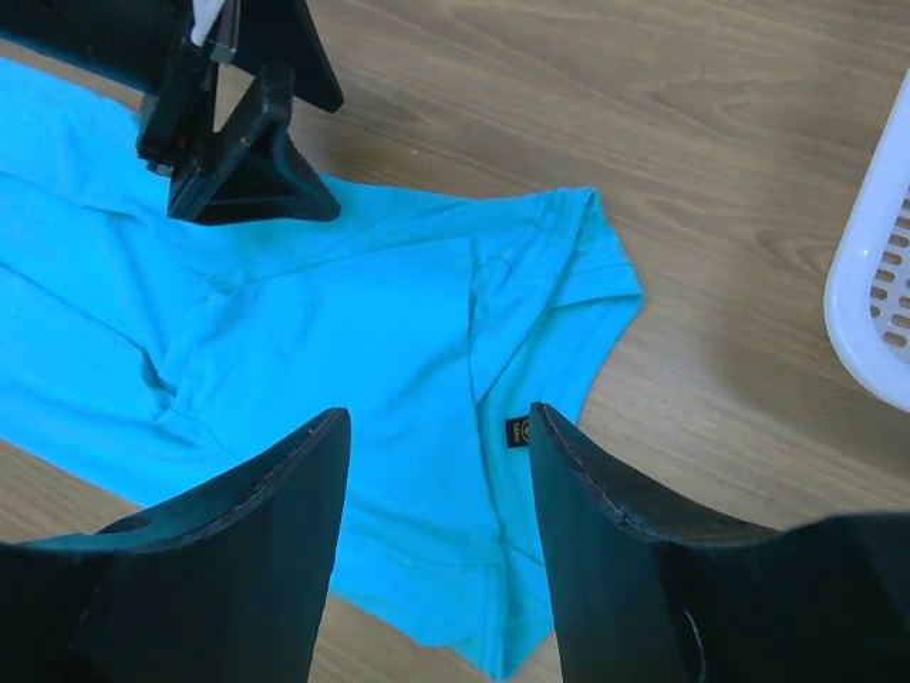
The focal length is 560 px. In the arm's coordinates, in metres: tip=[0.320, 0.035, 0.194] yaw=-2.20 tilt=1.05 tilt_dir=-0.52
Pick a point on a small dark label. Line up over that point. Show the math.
Small dark label: pixel (516, 427)
Spot straight below the gripper: (506, 430)
Error right in the picture: about 0.005 m
Error up in the picture: about 0.001 m
Picture right, in the arm's axes = (cos(yaw), sin(yaw)) = (cos(-2.20), sin(-2.20)) = (-0.589, -0.808)
Picture up, in the arm's axes = (-sin(yaw), cos(yaw)) = (0.808, -0.589)
Move = error right * picture right + error up * picture up = 0.005 * (-0.589, -0.808) + 0.001 * (0.808, -0.589) = (-0.002, -0.005) m
Target = tip + move = (0.320, 0.035) + (-0.002, -0.005) = (0.318, 0.030) m
Distance to move = sqrt((-0.002)^2 + (-0.005)^2) = 0.005 m
Lined up before the move (within 0.02 m)? 0.005 < 0.02, so yes
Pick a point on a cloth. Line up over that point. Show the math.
Cloth: pixel (168, 345)
Spot straight below the gripper: (506, 430)
Error right in the picture: about -0.215 m
Error up in the picture: about 0.055 m
Picture right, in the arm's axes = (cos(yaw), sin(yaw)) = (cos(-2.20), sin(-2.20)) = (-0.589, -0.808)
Picture up, in the arm's axes = (-sin(yaw), cos(yaw)) = (0.808, -0.589)
Move = error right * picture right + error up * picture up = -0.215 * (-0.589, -0.808) + 0.055 * (0.808, -0.589) = (0.171, 0.141) m
Target = tip + move = (0.320, 0.035) + (0.171, 0.141) = (0.491, 0.176) m
Distance to move = sqrt(0.171^2 + 0.141^2) = 0.222 m
Lined up before the move (within 0.02 m)? 0.222 >= 0.02, so no
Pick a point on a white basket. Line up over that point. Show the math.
White basket: pixel (868, 295)
Spot straight below the gripper: (506, 430)
Error right in the picture: about 0.135 m
Error up in the picture: about 0.042 m
Picture right, in the arm's axes = (cos(yaw), sin(yaw)) = (cos(-2.20), sin(-2.20)) = (-0.589, -0.808)
Picture up, in the arm's axes = (-sin(yaw), cos(yaw)) = (0.808, -0.589)
Move = error right * picture right + error up * picture up = 0.135 * (-0.589, -0.808) + 0.042 * (0.808, -0.589) = (-0.046, -0.134) m
Target = tip + move = (0.320, 0.035) + (-0.046, -0.134) = (0.274, -0.099) m
Distance to move = sqrt((-0.046)^2 + (-0.134)^2) = 0.142 m
Lined up before the move (within 0.02 m)? 0.142 >= 0.02, so no
